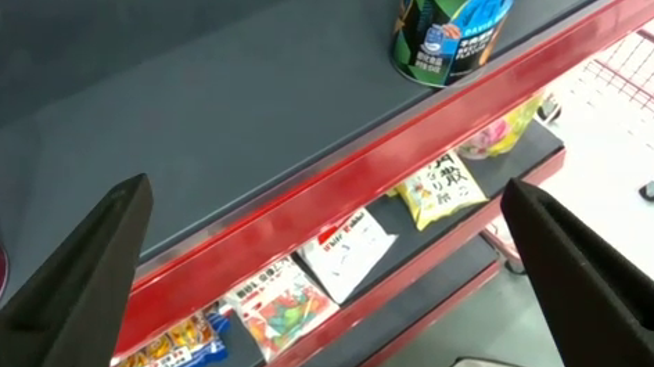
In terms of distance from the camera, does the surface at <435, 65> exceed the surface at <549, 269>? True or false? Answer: True.
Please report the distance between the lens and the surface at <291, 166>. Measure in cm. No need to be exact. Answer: About 27 cm.
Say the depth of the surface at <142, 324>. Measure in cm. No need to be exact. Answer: About 24 cm.
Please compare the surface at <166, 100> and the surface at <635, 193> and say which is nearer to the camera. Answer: The surface at <166, 100>.
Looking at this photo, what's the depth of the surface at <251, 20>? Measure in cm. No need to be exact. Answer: About 34 cm.
